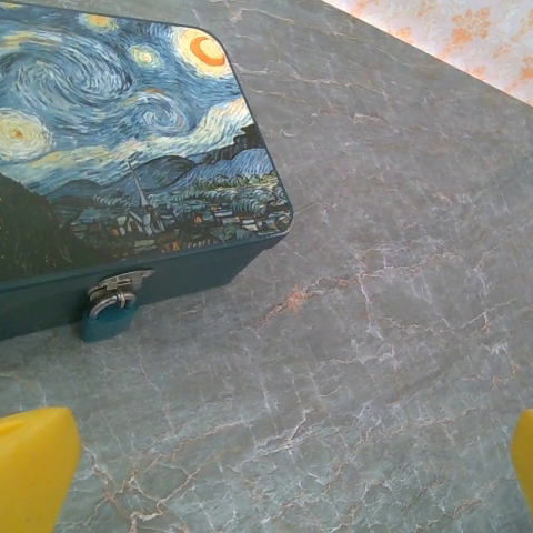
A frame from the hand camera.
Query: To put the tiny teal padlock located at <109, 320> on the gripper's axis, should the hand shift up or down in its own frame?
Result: Down
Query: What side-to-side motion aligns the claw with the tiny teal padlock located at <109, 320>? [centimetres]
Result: Left: 8.7 cm
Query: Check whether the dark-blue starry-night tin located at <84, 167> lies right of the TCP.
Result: No
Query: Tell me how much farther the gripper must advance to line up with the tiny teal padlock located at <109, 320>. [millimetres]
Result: 103 mm
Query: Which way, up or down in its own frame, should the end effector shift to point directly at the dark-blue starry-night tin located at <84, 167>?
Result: Up
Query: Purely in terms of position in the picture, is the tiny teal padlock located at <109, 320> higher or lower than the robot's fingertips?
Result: Higher
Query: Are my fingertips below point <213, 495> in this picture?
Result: No
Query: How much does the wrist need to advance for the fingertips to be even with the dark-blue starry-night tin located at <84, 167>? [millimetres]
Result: 103 mm
